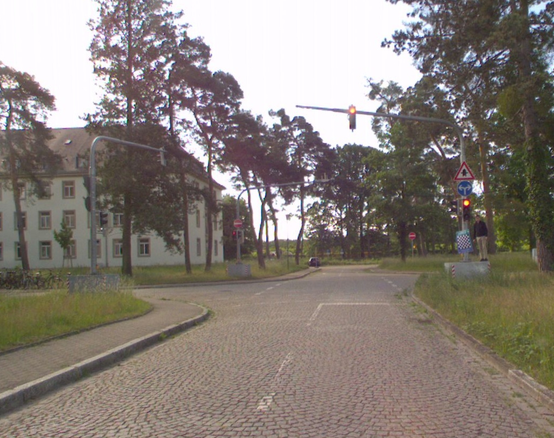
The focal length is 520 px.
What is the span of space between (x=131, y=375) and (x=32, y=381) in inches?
48.2

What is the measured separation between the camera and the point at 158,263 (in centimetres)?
6253

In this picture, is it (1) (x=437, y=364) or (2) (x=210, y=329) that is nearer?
(1) (x=437, y=364)

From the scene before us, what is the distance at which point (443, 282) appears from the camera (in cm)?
1533

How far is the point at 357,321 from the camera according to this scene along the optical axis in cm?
1171

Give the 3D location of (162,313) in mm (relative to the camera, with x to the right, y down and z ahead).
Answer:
(-3172, 2700, 15193)

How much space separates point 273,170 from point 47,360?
3527 centimetres

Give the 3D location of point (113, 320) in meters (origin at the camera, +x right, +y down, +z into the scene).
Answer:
(-3.79, 2.40, 12.75)

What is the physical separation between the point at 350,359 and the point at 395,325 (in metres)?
3.94

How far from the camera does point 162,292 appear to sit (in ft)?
86.5

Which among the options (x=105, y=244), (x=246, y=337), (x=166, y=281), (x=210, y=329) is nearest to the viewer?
(x=246, y=337)

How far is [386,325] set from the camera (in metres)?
11.0

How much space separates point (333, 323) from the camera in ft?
37.7

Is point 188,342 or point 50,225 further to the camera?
point 50,225

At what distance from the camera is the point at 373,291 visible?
68.6 feet

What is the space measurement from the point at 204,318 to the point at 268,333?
14.4 ft

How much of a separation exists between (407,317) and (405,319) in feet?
2.52

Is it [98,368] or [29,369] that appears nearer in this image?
[29,369]

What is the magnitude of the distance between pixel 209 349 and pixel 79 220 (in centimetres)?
5943

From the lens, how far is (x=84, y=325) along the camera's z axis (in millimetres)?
11608

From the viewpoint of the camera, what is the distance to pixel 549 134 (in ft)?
72.9

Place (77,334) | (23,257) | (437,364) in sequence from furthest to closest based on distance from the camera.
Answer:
(23,257) > (77,334) > (437,364)

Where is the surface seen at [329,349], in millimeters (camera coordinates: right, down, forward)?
(910, 2114, 8355)
